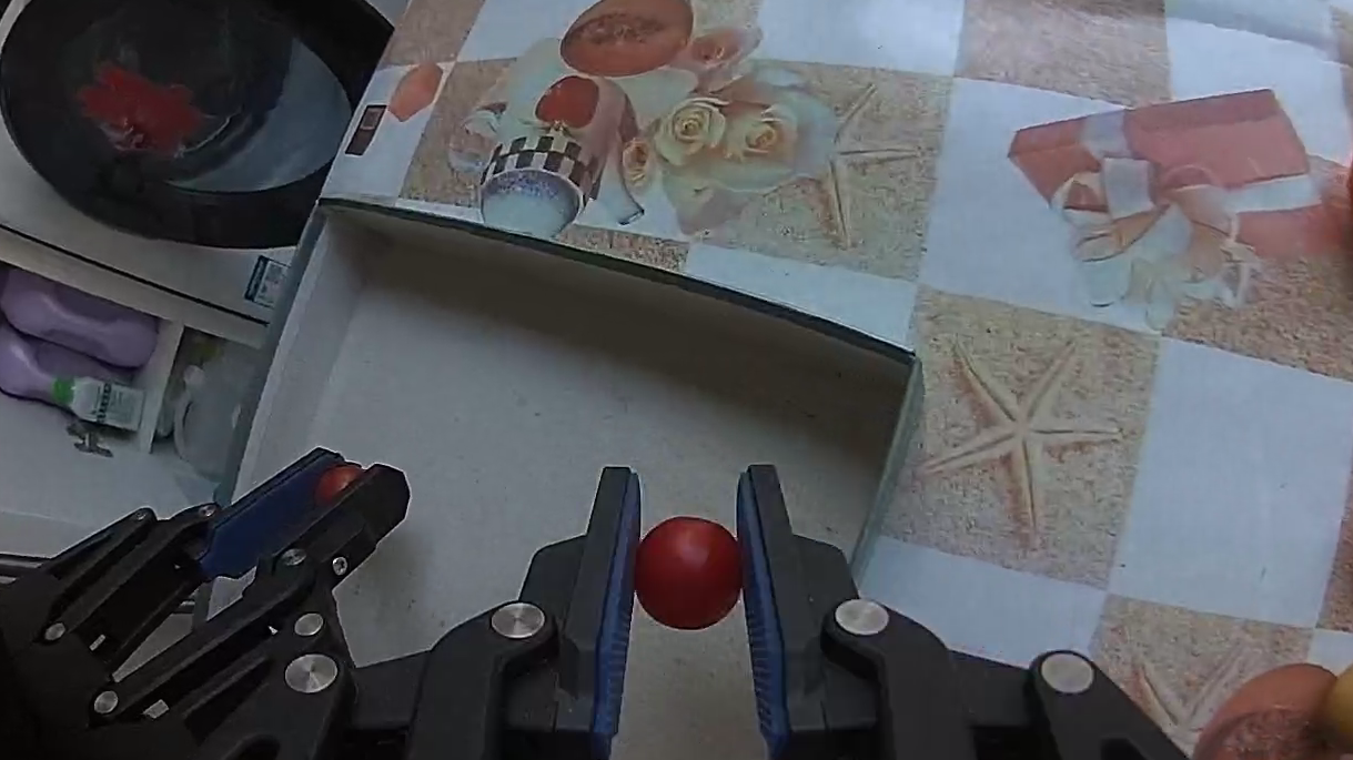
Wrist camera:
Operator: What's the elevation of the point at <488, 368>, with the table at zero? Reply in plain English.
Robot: Its height is 0.0 cm.
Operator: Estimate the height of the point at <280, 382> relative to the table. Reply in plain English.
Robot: It's 2.6 cm up.
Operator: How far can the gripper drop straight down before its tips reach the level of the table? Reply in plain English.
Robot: The tips are 4.5 cm up.
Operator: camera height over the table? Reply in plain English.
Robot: It's 16.9 cm up.
